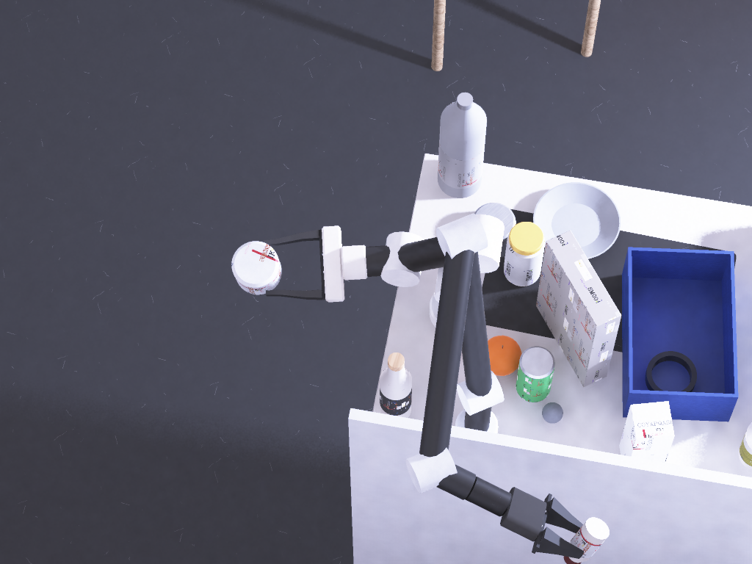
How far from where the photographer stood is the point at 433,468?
11.431 feet

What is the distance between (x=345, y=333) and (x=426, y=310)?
37.17 inches

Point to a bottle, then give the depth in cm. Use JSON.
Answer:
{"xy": [589, 539], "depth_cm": 350.2}

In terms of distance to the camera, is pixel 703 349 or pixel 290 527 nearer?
pixel 703 349

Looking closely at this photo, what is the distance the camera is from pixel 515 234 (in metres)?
4.046

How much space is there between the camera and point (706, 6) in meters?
5.463

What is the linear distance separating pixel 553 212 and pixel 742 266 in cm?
38.3

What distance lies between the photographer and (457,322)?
11.490 feet

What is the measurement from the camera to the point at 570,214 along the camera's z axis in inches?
166.43

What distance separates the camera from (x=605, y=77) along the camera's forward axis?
5373 millimetres

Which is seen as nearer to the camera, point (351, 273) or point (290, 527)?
point (351, 273)

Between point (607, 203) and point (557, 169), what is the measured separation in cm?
104.6

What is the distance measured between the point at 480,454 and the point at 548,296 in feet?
1.485

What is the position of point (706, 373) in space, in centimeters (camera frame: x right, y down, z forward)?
(62.9, 17.4, 408.0)

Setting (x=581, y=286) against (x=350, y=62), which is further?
(x=350, y=62)

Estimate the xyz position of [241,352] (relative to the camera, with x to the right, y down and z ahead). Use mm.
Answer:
(-318, 165, 5049)

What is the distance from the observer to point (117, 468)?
4923mm

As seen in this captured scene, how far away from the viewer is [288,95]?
535.2 cm
